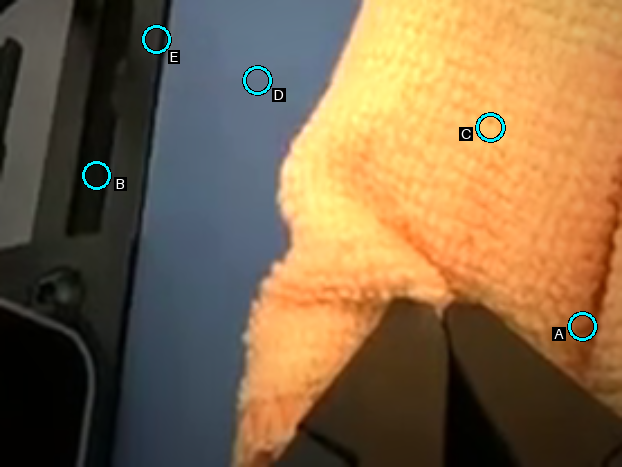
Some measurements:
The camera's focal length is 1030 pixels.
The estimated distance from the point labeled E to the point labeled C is 0.078 m.
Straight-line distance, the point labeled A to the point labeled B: 0.082 m.
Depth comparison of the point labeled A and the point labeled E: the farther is the point labeled E.
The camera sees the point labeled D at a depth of 0.153 m.
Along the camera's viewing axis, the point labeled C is 0.106 m out.
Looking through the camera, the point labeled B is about 0.159 m away.
